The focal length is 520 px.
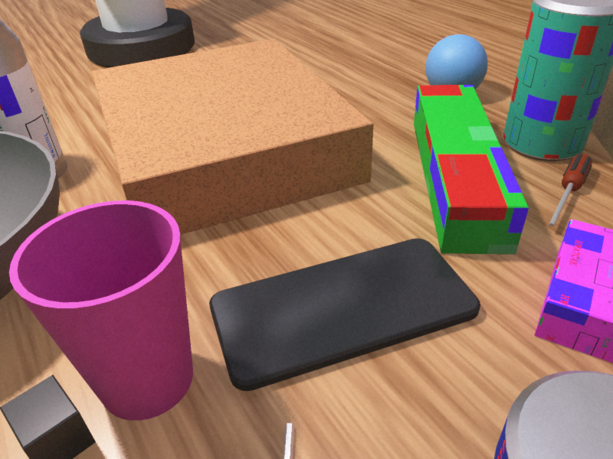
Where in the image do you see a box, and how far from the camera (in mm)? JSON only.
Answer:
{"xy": [467, 174], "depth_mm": 349}

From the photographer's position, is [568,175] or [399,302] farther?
[568,175]

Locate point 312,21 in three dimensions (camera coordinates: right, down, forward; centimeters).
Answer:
(0.8, -29.8, 74.5)

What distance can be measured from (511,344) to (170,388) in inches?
7.18

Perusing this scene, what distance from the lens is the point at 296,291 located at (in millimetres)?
313

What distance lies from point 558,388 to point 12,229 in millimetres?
355

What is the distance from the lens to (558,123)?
405 mm

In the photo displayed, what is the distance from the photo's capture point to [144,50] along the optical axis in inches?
24.22

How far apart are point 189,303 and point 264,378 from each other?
80mm

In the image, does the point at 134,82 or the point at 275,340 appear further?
the point at 134,82

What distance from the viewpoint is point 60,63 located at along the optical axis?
2.130 feet

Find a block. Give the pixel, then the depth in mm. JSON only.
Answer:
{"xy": [47, 422], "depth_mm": 229}

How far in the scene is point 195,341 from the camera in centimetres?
29.7

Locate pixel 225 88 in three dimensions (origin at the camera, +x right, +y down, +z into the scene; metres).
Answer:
(-0.069, -0.120, 0.443)

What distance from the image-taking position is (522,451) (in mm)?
203

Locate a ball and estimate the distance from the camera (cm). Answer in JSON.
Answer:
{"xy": [457, 62], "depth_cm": 49.0}

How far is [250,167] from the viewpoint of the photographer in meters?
0.364

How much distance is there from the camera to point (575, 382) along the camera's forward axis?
22.6 cm

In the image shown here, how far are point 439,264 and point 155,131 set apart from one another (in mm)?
225
